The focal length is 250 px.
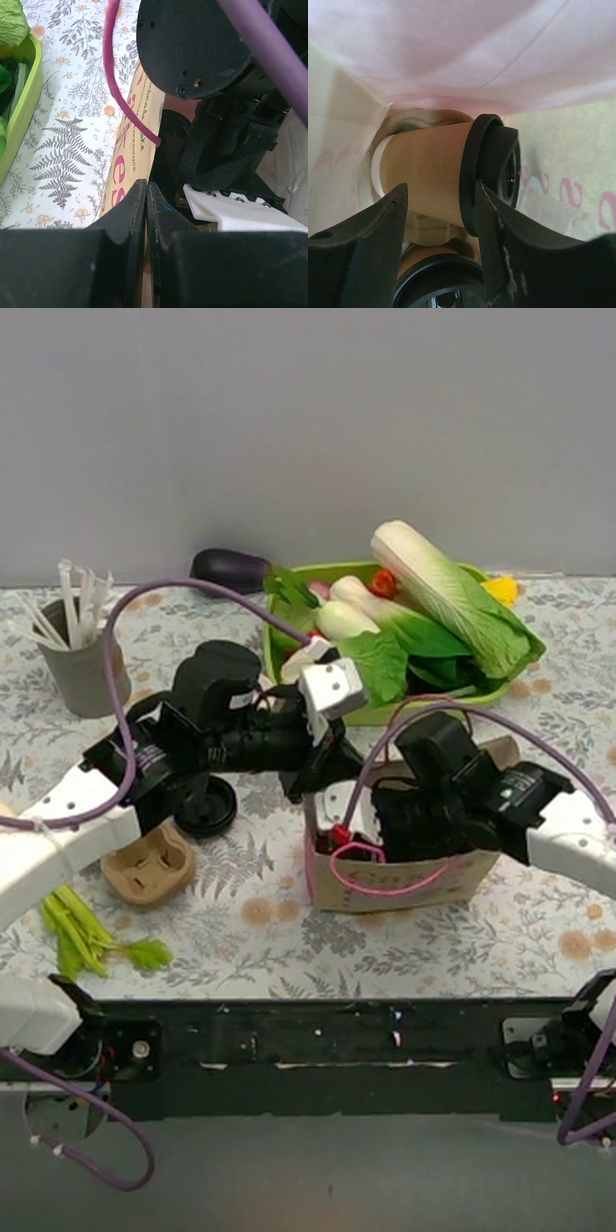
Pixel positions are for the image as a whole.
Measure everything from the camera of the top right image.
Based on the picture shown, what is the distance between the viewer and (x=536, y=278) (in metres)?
0.057

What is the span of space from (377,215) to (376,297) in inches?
1.09

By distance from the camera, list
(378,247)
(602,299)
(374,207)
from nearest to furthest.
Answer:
(602,299)
(378,247)
(374,207)

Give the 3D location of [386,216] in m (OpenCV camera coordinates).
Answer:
(-0.029, 0.024, 0.094)

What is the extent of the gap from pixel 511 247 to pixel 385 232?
0.156 feet

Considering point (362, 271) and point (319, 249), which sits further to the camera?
point (362, 271)

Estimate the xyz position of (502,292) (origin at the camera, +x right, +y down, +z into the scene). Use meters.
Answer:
(0.013, 0.045, 0.083)

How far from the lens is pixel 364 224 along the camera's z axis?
8.3cm

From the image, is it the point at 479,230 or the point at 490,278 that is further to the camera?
the point at 479,230

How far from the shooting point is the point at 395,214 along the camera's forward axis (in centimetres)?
11.0

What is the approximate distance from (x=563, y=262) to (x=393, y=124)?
0.227 metres

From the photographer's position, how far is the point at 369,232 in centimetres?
7.6

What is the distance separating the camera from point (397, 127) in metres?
0.252

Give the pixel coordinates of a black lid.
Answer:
(469, 173)

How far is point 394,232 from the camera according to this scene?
0.109 m

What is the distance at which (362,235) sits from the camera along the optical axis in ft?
0.237

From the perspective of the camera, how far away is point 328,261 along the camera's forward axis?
0.155ft

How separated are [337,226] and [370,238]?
0.017 m
